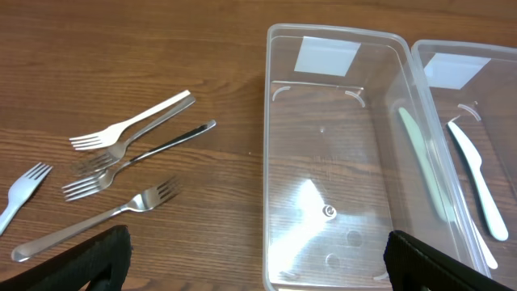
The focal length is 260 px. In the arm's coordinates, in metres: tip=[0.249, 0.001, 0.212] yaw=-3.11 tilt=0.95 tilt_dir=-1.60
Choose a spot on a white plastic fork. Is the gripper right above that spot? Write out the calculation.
White plastic fork: at (102, 138)
Going straight down, the gripper lands at: (240, 271)
Error right in the image ≈ -0.189 m
Error up in the image ≈ 0.156 m
Image right, in the arm's axes = (cos(yaw), sin(yaw)) = (cos(-3.11), sin(-3.11)) = (-1.000, -0.032)
Image up, in the arm's axes = (-sin(yaw), cos(yaw)) = (0.032, -1.000)
Move = error right · image right + error up · image up = -0.189 · (-1.000, -0.032) + 0.156 · (0.032, -1.000) = (0.194, -0.150) m
Goal = tip + move = (0.249, 0.001) + (0.194, -0.150) = (0.443, -0.149) m
Length of the move = √(0.194² + (-0.150)²) = 0.245 m
Lined up (within 0.02 m)? 0.245 ≥ 0.02, so no
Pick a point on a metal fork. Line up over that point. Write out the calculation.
Metal fork: at (90, 185)
Going straight down, the gripper lands at: (240, 271)
Error right in the image ≈ -0.186 m
Error up in the image ≈ 0.092 m
Image right, in the arm's axes = (cos(yaw), sin(yaw)) = (cos(-3.11), sin(-3.11)) = (-1.000, -0.032)
Image up, in the arm's axes = (-sin(yaw), cos(yaw)) = (0.032, -1.000)
Move = error right · image right + error up · image up = -0.186 · (-1.000, -0.032) + 0.092 · (0.032, -1.000) = (0.189, -0.086) m
Goal = tip + move = (0.249, 0.001) + (0.189, -0.086) = (0.438, -0.085) m
Length of the move = √(0.189² + (-0.086)²) = 0.208 m
Lined up before the move (within 0.02 m)? 0.208 ≥ 0.02, so no
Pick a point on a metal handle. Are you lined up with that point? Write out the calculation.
Metal handle: at (187, 102)
Going straight down, the gripper lands at: (240, 271)
Error right in the image ≈ -0.087 m
Error up in the image ≈ 0.225 m
Image right, in the arm's axes = (cos(yaw), sin(yaw)) = (cos(-3.11), sin(-3.11)) = (-1.000, -0.032)
Image up, in the arm's axes = (-sin(yaw), cos(yaw)) = (0.032, -1.000)
Move = error right · image right + error up · image up = -0.087 · (-1.000, -0.032) + 0.225 · (0.032, -1.000) = (0.094, -0.222) m
Goal = tip + move = (0.249, 0.001) + (0.094, -0.222) = (0.343, -0.221) m
Length of the move = √(0.094² + (-0.222)²) = 0.241 m
Lined up (within 0.02 m)? 0.241 ≥ 0.02, so no
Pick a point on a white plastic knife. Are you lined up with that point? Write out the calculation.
White plastic knife: at (498, 229)
Going straight down, the gripper lands at: (240, 271)
Error right in the image ≈ 0.320 m
Error up in the image ≈ 0.049 m
Image right, in the arm's axes = (cos(yaw), sin(yaw)) = (cos(-3.11), sin(-3.11)) = (-1.000, -0.032)
Image up, in the arm's axes = (-sin(yaw), cos(yaw)) = (0.032, -1.000)
Move = error right · image right + error up · image up = 0.320 · (-1.000, -0.032) + 0.049 · (0.032, -1.000) = (-0.318, -0.059) m
Goal = tip + move = (0.249, 0.001) + (-0.318, -0.059) = (-0.069, -0.058) m
Length of the move = √((-0.318)² + (-0.059)²) = 0.323 m
Lined up (within 0.02 m)? 0.323 ≥ 0.02, so no
